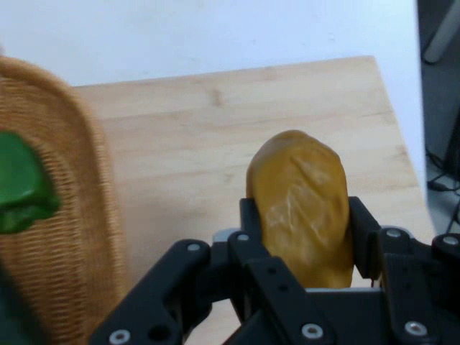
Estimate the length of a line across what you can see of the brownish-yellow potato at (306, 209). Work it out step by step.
Actual size ≈ 3.9 cm
Endpoints: (258, 213), (349, 206)
Size in the image = √((349 − 258)² + (213 − 206)²) = 91 px
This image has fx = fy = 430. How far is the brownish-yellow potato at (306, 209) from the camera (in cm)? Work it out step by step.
Depth = focal length × actual size ÷ size in the image = 430 × 3.9 ÷ 91 = 18.4 cm
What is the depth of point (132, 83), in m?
0.479
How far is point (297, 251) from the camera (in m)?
0.174
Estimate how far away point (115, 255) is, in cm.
33.0
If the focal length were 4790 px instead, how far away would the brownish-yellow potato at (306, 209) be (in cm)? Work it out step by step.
Depth = focal length × actual size ÷ size in the image = 4790 × 3.9 ÷ 91 = 205.3 cm
